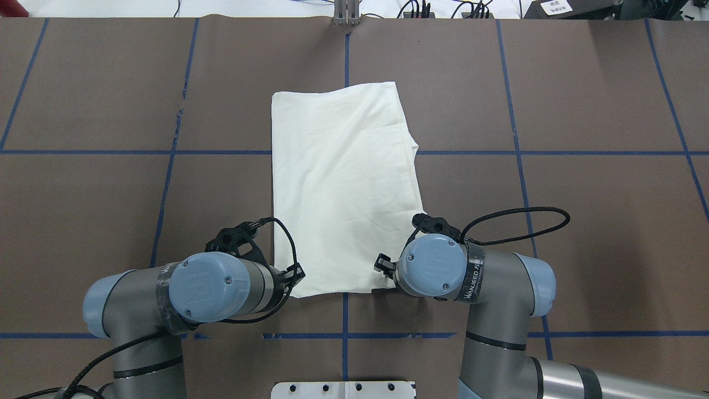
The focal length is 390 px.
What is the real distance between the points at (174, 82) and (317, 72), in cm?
35.7
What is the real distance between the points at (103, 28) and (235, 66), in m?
0.382
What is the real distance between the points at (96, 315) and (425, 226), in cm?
46.8
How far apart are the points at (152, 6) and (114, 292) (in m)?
1.085
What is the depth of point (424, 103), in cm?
94.6
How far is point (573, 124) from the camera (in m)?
0.933
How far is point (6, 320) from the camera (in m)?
0.758
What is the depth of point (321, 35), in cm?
102.0
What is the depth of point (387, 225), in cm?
83.3
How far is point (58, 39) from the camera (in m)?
1.012
